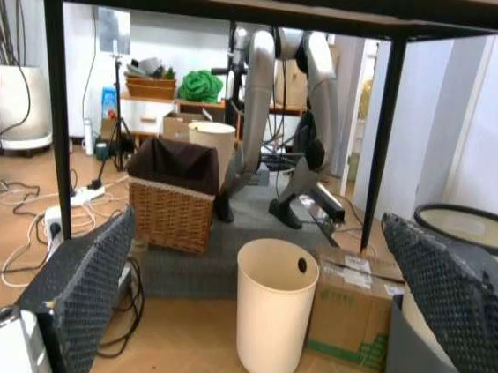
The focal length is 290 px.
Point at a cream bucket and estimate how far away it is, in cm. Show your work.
Location: (275, 307)
Endpoints: (236, 310), (311, 310)
Size in pixels = 311 - 236 = 75 px
Actual size: about 19.9 cm
Distance = focal length * actual size / size in pixels = 290 * 19.9 / 75 = 76.9 cm
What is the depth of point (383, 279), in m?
0.859
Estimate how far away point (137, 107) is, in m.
2.268
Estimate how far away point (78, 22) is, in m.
2.338
